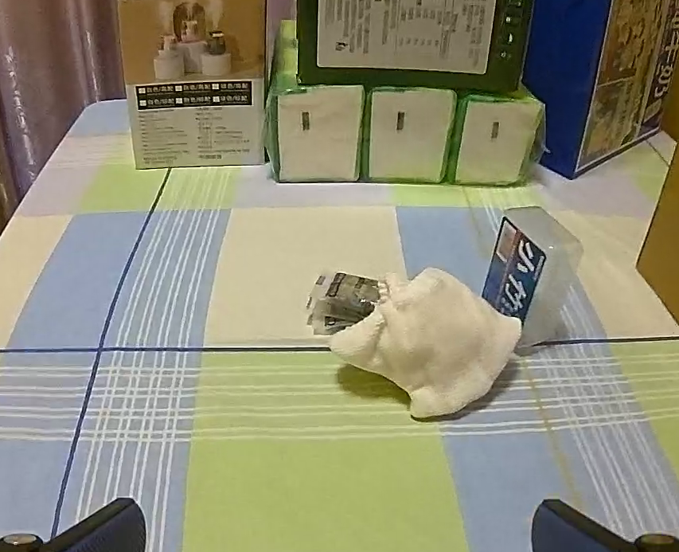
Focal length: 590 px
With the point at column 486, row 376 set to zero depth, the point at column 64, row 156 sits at 252 mm.
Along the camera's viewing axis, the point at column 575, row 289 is 459 mm out.
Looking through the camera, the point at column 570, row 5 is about 518 mm away.
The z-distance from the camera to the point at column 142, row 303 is 424 mm.
